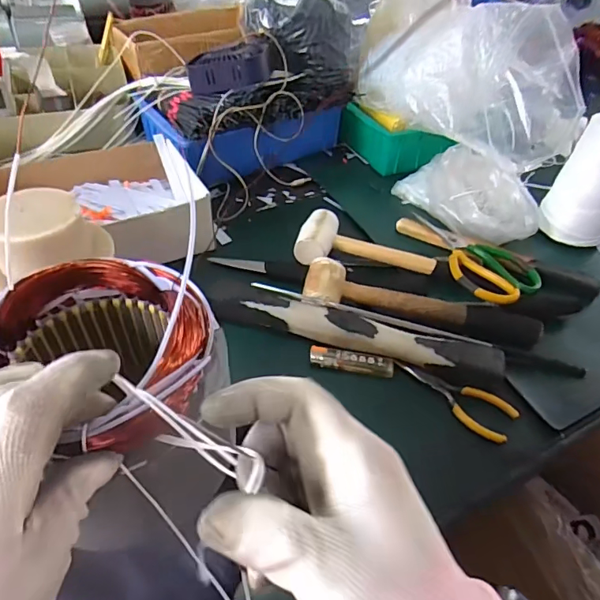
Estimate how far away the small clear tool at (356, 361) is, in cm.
48.0
